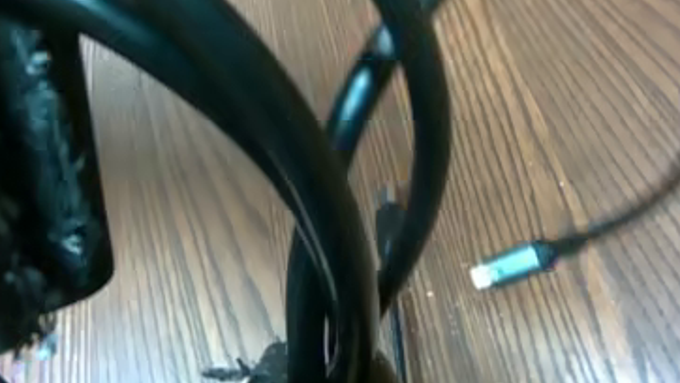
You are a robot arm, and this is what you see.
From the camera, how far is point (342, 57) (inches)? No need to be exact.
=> 15 inches
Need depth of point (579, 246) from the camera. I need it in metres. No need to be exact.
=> 0.30 metres
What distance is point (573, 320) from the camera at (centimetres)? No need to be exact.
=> 29 centimetres
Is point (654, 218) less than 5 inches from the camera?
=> No
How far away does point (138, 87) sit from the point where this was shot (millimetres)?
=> 437 millimetres
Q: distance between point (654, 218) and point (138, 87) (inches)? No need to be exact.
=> 13 inches
